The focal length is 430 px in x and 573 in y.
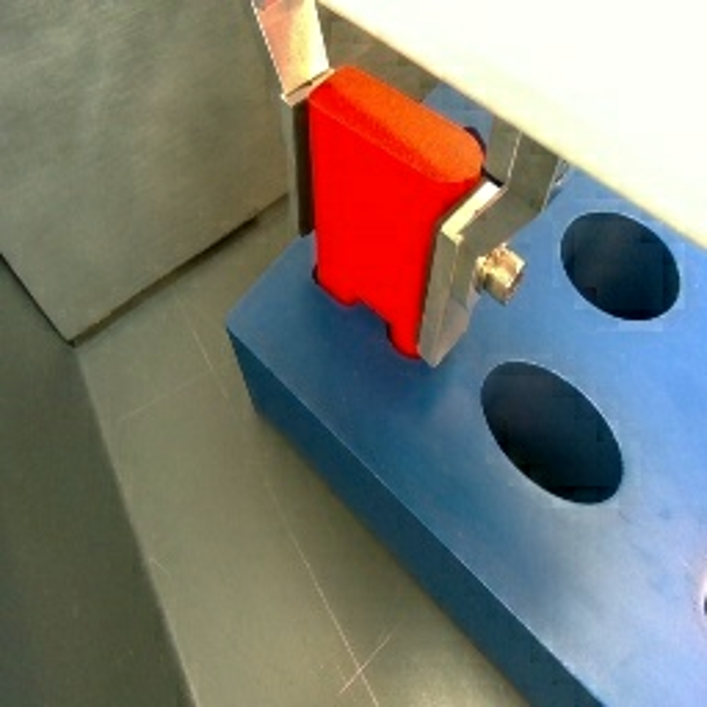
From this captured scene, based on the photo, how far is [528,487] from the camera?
13.0 cm

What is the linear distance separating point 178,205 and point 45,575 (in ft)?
0.497

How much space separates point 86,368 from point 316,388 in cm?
13.9

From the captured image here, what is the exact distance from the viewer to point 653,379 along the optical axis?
5.68 inches

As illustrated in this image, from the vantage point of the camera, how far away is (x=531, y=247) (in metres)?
0.175

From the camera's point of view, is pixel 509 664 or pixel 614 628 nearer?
pixel 614 628

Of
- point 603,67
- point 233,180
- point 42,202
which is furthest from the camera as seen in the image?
point 233,180

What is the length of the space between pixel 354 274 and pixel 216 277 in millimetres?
119

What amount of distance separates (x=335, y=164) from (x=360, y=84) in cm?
2.0

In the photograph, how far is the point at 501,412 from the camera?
17.1 centimetres

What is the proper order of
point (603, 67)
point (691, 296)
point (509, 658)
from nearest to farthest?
point (603, 67) → point (509, 658) → point (691, 296)

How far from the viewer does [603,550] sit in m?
0.121

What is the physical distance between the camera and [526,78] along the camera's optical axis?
7.3 cm

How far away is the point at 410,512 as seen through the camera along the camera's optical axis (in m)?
0.130

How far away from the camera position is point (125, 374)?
216mm

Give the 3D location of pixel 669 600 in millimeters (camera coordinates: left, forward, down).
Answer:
(-86, 114, 49)

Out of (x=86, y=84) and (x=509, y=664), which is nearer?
(x=509, y=664)

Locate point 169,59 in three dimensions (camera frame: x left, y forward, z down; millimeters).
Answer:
(92, 225, -117)

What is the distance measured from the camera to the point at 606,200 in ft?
0.598

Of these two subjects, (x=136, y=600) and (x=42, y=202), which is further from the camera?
(x=42, y=202)

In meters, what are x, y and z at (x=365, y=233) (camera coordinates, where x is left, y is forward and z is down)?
(-0.006, 0.134, -0.029)

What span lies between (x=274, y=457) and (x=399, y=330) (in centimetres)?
7.7

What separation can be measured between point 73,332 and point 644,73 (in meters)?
0.242
